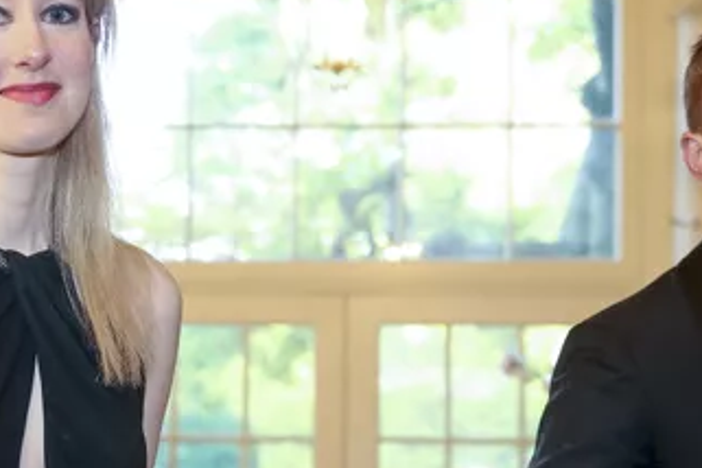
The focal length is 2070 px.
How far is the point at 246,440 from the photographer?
23.9 feet

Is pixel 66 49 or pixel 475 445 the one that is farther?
pixel 475 445

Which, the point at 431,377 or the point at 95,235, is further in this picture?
the point at 431,377

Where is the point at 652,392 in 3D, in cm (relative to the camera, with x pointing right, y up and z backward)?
(33, -17, -226)

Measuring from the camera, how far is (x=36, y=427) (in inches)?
73.5

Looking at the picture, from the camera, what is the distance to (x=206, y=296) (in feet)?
23.9

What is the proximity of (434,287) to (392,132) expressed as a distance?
0.58 metres

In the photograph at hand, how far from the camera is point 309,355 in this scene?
23.9ft

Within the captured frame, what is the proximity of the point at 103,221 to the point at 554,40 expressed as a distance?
5.55 meters

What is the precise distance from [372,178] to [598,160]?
0.80 meters

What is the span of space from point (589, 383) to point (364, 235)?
5.10 m

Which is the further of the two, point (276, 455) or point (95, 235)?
point (276, 455)

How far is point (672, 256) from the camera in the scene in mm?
7200

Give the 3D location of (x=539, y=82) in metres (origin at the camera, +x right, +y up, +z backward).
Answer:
(0.67, 0.54, -7.43)

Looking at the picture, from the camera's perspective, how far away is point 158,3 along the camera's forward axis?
7508 millimetres

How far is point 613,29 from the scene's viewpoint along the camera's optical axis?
741 cm

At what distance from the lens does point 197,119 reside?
24.4 ft

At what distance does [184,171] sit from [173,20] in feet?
1.81

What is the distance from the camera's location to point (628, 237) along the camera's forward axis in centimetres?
726

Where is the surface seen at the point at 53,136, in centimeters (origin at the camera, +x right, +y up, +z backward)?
(-27, 9, -189)

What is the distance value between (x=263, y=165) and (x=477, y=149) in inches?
30.1
